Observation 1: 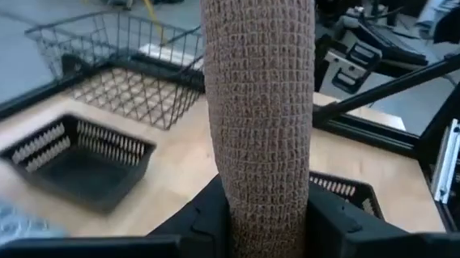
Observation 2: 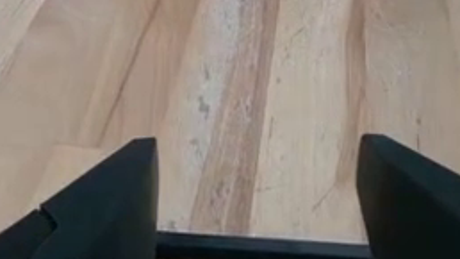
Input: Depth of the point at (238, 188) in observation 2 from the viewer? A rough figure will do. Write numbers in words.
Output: twenty-five centimetres
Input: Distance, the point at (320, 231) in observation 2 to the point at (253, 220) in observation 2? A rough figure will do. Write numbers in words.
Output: three centimetres
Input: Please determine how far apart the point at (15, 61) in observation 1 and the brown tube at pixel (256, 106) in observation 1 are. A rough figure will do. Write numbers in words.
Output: two hundred ninety-one centimetres
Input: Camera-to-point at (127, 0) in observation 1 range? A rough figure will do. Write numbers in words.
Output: four hundred seven centimetres
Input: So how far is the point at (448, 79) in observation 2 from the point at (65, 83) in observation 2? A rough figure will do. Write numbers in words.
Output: nineteen centimetres
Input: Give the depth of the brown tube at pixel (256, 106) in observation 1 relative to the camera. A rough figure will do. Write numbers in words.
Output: seven centimetres
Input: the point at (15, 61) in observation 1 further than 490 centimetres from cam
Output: no
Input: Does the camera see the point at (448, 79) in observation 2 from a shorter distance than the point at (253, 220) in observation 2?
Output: no
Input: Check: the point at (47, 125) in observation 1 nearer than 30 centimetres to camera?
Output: no
